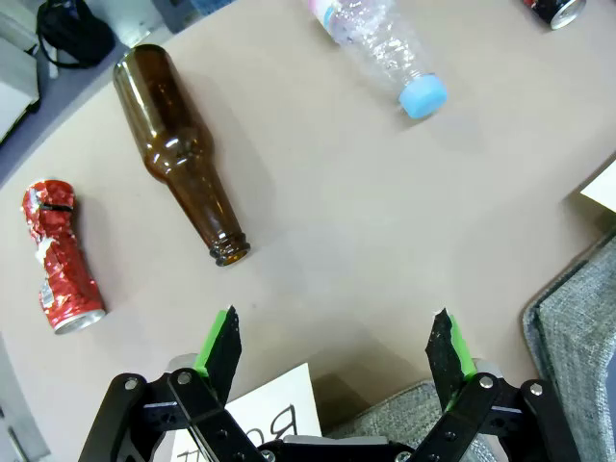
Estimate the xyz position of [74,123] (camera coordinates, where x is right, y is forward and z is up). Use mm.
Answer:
(-245, 296, 118)

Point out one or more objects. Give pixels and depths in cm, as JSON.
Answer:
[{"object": "brown bottle", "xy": [182, 153], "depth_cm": 22.1}]

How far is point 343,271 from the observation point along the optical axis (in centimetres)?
23.9

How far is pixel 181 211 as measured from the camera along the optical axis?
26.3cm

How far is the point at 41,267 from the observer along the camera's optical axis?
28.8 cm

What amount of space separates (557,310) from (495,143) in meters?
0.127

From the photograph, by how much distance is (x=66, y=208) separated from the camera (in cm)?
26.1

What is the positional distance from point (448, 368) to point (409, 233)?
0.134 meters

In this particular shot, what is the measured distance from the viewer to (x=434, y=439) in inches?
2.74

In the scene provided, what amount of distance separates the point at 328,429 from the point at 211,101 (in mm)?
274

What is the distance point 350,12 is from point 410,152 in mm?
118

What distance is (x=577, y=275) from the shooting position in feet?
0.620

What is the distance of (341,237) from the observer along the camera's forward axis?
241 mm

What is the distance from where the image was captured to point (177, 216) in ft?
0.863

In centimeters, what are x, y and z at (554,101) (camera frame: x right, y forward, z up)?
(20.3, 22.1, 11.1)

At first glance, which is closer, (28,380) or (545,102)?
(545,102)

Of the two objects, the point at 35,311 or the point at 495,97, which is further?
the point at 35,311
